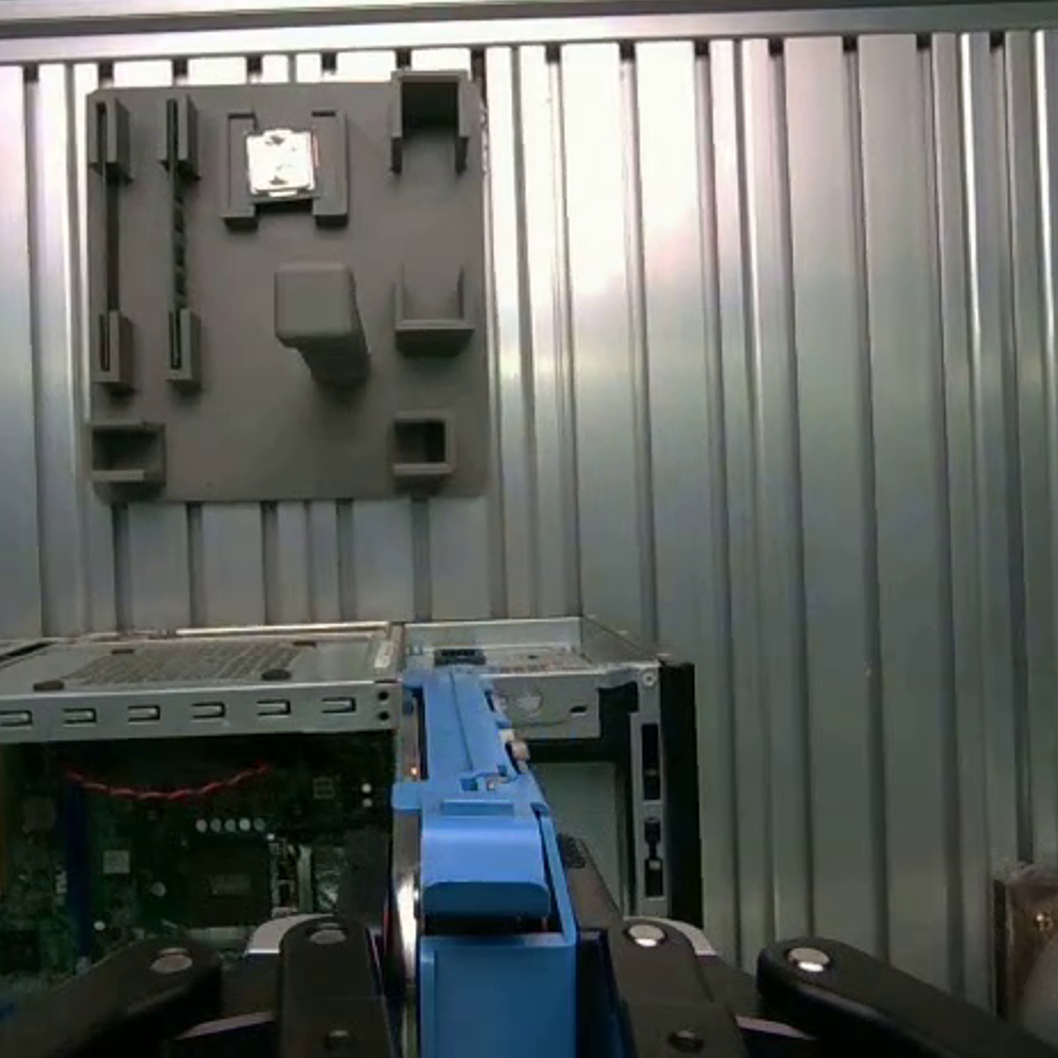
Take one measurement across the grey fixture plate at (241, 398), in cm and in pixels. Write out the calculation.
Actual size: about 21.7 cm
Edge pixels: (284, 84), (290, 499)
Size in the image = sqrt((290 - 284)^2 + (499 - 84)^2) = 415 px
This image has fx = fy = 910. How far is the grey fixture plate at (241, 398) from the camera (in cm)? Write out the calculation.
Distance from the camera = focal length * actual size / size in the image = 910 * 21.7 / 415 = 47.6 cm
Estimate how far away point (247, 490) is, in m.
0.471
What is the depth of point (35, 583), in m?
0.479
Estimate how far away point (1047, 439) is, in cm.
48.1
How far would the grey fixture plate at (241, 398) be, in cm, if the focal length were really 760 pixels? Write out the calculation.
Distance from the camera = focal length * actual size / size in the image = 760 * 21.7 / 415 = 39.7 cm
